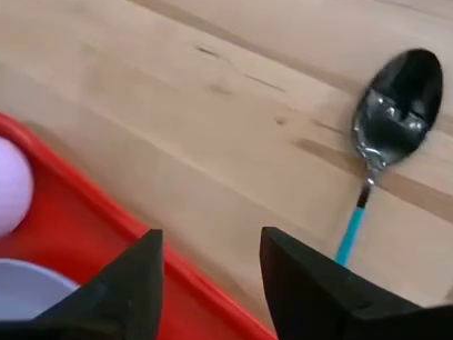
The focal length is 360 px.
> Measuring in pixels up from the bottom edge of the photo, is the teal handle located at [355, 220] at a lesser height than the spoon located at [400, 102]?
yes
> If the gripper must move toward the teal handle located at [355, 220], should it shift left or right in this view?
right
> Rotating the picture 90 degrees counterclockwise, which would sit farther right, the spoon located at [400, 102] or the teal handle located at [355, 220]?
the teal handle
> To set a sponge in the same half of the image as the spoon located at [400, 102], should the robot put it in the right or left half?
right
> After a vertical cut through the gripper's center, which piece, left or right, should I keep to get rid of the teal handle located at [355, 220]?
left
